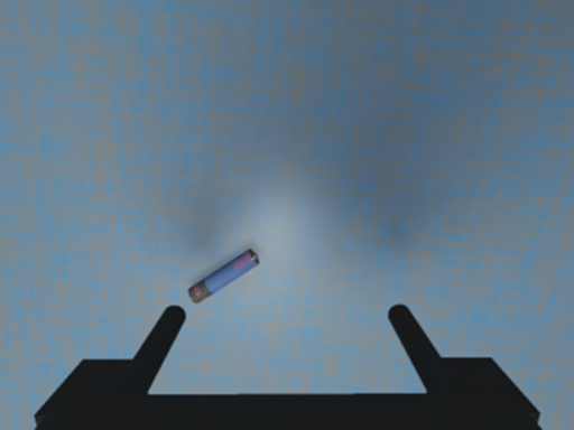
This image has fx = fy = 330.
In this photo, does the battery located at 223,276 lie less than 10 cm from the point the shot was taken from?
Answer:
No.
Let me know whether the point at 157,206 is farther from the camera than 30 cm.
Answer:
No.
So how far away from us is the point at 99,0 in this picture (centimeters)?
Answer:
15.5 cm.
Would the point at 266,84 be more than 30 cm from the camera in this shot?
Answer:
No.
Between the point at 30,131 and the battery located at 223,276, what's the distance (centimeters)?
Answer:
12.6 cm.
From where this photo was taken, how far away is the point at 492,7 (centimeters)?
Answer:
15.8 cm.
